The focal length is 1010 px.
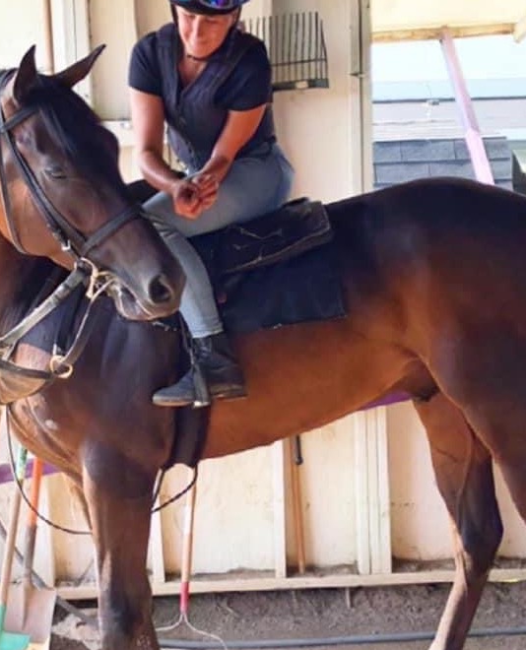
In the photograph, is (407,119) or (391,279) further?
(407,119)

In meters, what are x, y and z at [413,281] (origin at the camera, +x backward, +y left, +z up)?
(-2.91, -0.43, 0.13)

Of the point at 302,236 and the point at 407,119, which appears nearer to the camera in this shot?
the point at 302,236

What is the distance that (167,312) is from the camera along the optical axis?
7.70 feet

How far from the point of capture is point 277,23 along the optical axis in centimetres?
393

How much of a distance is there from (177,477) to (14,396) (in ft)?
5.07

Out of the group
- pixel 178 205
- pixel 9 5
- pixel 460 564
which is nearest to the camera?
pixel 178 205

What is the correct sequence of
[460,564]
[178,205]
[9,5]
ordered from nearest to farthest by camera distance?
[178,205] → [460,564] → [9,5]

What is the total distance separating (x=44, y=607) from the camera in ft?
12.7

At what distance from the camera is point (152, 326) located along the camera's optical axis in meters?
2.73

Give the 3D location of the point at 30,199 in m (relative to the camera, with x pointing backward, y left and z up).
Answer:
(-2.42, 0.55, 0.30)

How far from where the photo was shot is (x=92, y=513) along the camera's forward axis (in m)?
2.71

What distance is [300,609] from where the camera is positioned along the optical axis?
415 centimetres

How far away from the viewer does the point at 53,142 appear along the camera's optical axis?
2385mm

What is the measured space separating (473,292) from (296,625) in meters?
1.82

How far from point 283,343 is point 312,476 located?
1.41 meters

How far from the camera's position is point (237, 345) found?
9.33ft

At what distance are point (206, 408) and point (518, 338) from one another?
0.92 meters

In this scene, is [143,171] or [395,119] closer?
[143,171]

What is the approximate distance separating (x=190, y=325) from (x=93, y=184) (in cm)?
52

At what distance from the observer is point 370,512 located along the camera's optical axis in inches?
163

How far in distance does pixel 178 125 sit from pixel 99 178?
0.50m

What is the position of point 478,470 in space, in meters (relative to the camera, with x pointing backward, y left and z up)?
(-3.35, -0.72, -0.48)
